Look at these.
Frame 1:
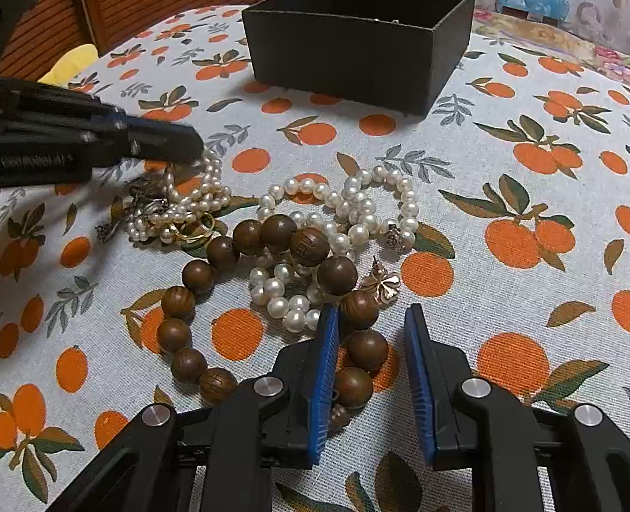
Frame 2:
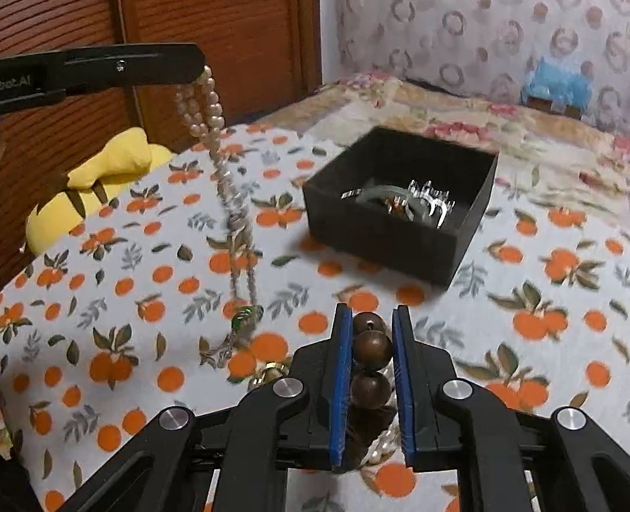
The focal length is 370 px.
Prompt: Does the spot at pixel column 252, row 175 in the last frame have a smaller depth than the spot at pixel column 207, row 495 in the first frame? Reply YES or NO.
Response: NO.

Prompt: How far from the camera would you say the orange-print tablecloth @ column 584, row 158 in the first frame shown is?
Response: 167 millimetres.

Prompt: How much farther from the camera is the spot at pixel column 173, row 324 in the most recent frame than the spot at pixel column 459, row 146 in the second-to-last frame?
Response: 89 millimetres.

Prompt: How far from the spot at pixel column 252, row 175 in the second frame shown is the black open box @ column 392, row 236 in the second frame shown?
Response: 217 millimetres.

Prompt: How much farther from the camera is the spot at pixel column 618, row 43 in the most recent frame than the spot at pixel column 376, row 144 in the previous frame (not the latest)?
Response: 978 millimetres.

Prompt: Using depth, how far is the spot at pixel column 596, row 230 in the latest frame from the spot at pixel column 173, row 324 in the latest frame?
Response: 389 millimetres.

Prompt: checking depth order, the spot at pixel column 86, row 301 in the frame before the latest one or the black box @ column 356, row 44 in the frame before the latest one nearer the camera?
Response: The spot at pixel column 86, row 301 in the frame before the latest one.

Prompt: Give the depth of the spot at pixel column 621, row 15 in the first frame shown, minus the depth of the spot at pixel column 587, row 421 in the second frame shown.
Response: 1010 millimetres.

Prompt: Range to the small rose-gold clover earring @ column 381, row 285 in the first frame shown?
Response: 134 millimetres.

